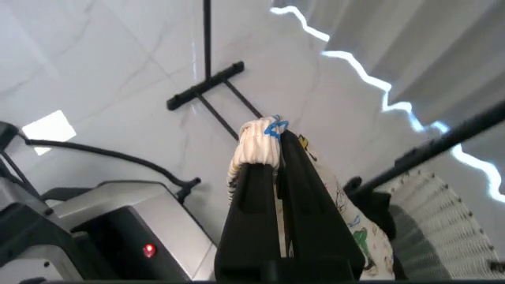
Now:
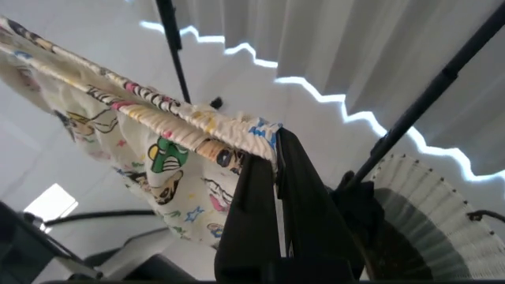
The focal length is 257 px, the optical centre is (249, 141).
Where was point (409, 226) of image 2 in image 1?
[410, 253]
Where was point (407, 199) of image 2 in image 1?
[418, 224]
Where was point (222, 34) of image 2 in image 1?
out of view
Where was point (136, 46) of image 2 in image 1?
out of view
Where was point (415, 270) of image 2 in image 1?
out of view
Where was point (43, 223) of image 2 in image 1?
[25, 140]
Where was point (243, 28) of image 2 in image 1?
out of view
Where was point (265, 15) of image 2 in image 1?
out of view
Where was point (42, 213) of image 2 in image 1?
[24, 130]
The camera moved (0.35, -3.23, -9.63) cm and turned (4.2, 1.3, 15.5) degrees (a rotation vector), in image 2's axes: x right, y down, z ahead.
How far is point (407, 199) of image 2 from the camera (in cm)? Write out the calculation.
In image 1: (418, 224)
Lens distortion: small
Corrected for the turn = (418, 224) rotated by (-4.2, -1.3, -15.5) degrees = (432, 195)
Shift in x = 432 - 407 = 25 px
Pixels from centre = 432 - 249 = 183 px
Depth = (focal length · move right - pixels from centre · move ahead) / shift = (257 · 0.35 - 183 · (-9.63)) / 25 = (89.95 - (-1762.29)) / 25 = 1852.24 / 25 = 74.1 cm
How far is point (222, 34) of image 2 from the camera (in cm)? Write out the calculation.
In image 1: out of view, so can't triangulate
Depth ≈ 146.6 cm
